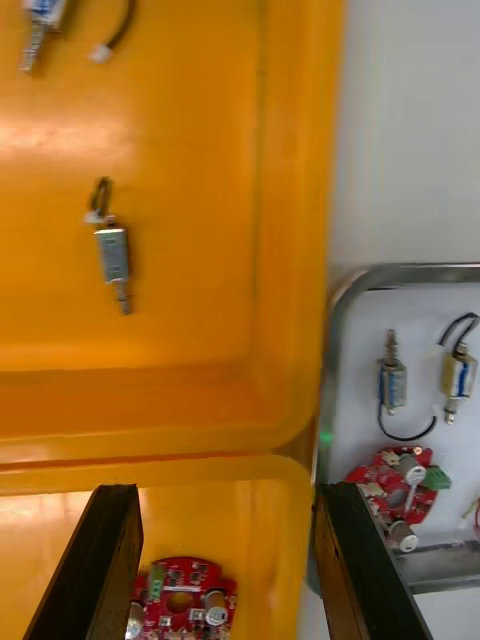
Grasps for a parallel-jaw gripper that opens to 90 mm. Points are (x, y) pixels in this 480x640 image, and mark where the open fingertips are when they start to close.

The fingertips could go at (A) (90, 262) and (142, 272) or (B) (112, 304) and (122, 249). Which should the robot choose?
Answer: A

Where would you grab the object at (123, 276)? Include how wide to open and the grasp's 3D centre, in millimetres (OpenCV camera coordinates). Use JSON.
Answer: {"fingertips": [[87, 274], [149, 265]], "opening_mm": 36, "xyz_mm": [-65, -24, 230]}

